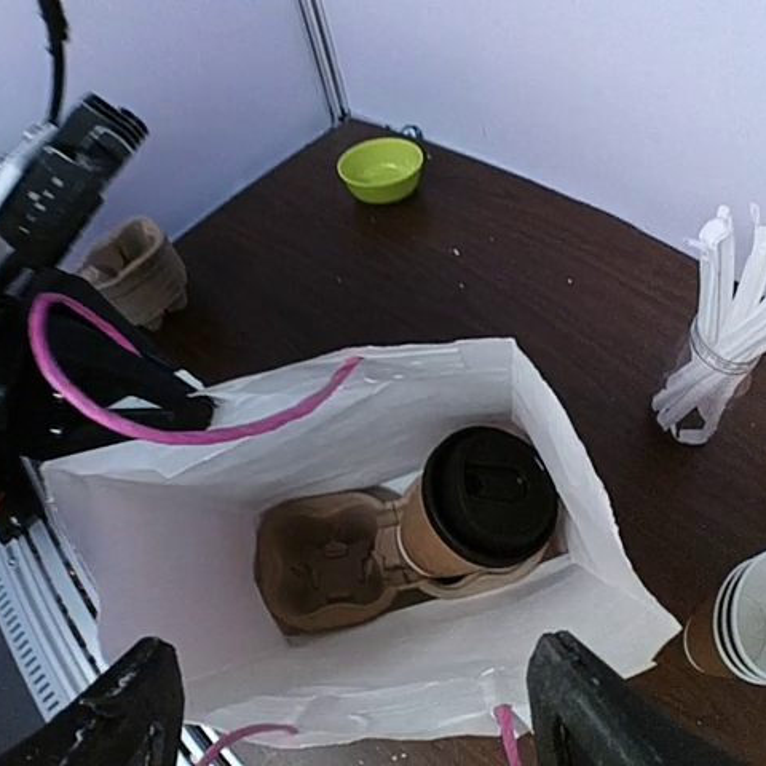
What side-to-side motion aligns the claw with the black lid?
1) left by 8 centimeters
2) right by 8 centimeters
2) right by 8 centimeters

need to line the fingers up with the bag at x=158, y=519, which way, left or right?
1) left
2) right
1) left

Given the gripper's current pointing direction, how far ahead of the fingertips is the black lid?
1) 19 centimeters
2) 5 centimeters
3) 10 centimeters
1) 19 centimeters

